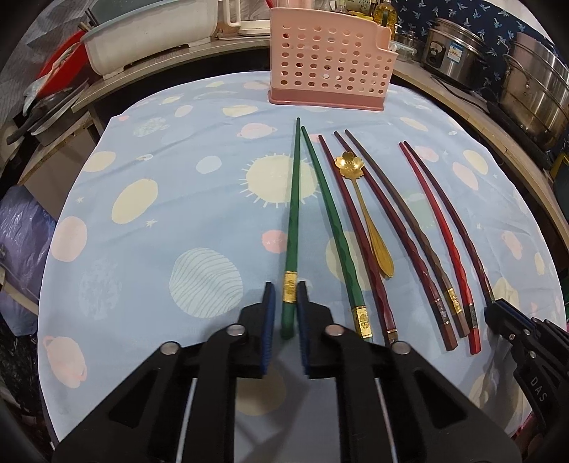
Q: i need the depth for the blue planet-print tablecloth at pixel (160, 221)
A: 152 mm.
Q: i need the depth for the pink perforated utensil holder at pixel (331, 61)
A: 219 mm.
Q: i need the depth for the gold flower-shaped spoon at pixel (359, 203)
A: 169 mm.
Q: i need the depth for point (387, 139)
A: 230 mm.
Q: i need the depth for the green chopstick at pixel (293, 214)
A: 158 mm.
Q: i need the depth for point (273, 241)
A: 146 mm.
